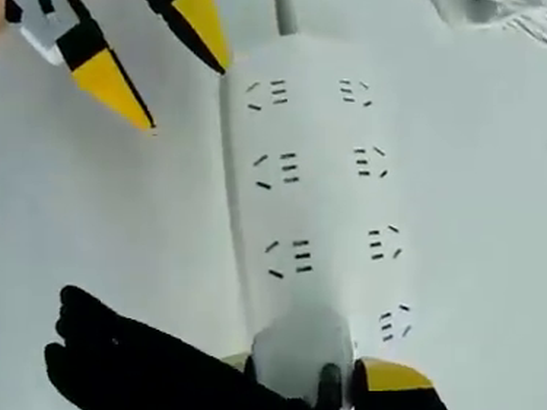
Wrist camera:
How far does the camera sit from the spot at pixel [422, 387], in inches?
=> 3.0 in.
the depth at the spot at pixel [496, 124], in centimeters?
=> 21.2 cm.
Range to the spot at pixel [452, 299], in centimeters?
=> 18.2 cm.
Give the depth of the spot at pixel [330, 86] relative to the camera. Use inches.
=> 6.8 in.
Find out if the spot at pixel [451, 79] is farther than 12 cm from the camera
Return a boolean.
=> True
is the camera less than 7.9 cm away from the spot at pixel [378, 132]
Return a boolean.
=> False
